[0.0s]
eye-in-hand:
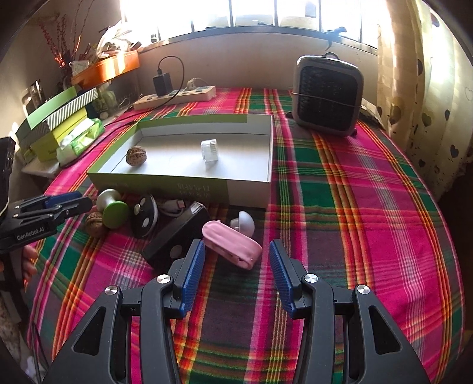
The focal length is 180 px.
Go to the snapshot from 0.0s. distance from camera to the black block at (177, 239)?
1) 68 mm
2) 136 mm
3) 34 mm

2

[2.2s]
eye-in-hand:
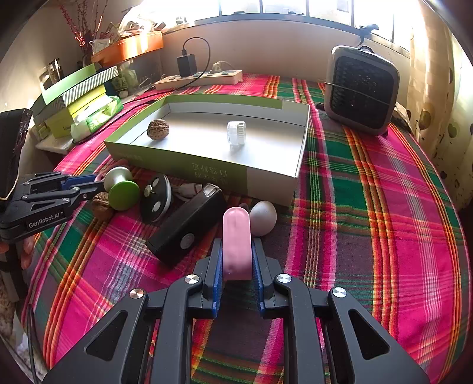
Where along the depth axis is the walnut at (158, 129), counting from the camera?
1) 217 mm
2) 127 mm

1

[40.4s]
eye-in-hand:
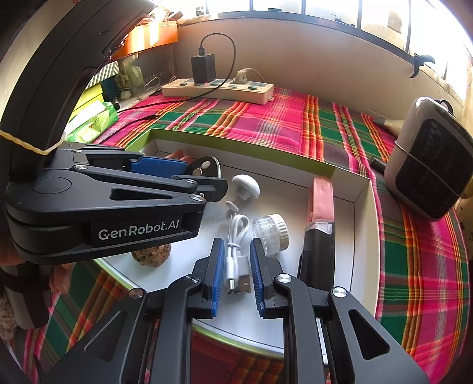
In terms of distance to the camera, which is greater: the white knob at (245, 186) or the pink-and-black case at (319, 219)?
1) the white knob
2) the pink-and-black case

1

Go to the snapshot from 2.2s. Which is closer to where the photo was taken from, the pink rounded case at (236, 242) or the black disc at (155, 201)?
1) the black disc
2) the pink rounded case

2

